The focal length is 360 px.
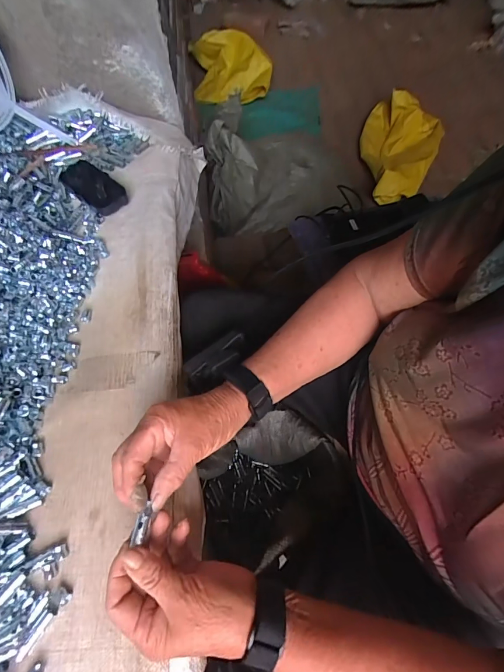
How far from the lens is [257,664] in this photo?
25.2 centimetres

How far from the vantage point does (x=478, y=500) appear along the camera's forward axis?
0.27 metres

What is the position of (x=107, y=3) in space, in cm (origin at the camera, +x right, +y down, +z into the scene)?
(-19.3, -44.4, 47.9)

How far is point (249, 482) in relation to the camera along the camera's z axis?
68.3 cm

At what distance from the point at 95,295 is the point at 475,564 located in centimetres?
47.5

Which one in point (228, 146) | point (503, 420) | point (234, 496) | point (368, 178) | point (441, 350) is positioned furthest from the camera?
point (368, 178)

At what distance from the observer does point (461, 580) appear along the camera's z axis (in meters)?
0.28

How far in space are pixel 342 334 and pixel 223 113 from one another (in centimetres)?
104.5

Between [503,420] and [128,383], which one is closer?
[503,420]

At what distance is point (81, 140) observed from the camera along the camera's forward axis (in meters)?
0.56

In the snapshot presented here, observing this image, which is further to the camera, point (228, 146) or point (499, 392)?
point (228, 146)

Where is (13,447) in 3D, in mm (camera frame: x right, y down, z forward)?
(-245, 114, 369)

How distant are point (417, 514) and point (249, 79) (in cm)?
177.3

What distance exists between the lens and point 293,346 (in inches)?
14.15

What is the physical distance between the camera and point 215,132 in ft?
3.53

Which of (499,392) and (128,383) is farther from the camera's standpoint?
(128,383)

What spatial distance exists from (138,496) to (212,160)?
107.2cm

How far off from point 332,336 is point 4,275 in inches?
15.50

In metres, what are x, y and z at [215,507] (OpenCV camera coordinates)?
(-0.068, 0.319, 0.668)

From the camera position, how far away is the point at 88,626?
320 millimetres

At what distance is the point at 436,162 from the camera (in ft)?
4.51

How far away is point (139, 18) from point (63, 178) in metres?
0.24

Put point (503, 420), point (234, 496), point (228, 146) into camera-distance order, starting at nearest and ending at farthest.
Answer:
point (503, 420) → point (234, 496) → point (228, 146)
